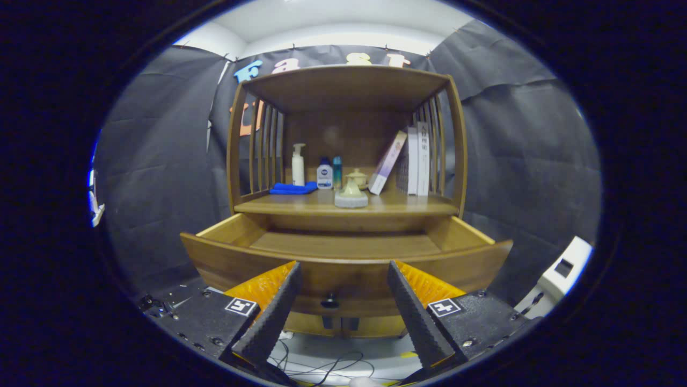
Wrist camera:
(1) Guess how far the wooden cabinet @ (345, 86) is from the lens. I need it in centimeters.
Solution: 40 centimetres
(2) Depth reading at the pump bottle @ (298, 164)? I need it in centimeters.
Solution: 60 centimetres
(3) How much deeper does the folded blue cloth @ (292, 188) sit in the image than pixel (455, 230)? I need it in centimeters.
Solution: 25 centimetres
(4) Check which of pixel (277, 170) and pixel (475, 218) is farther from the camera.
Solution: Pixel (475, 218)
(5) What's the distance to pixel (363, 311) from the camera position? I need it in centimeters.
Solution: 19 centimetres
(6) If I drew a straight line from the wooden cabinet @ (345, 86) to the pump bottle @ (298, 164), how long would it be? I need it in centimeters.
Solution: 35 centimetres
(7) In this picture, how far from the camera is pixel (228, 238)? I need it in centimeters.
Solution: 29 centimetres
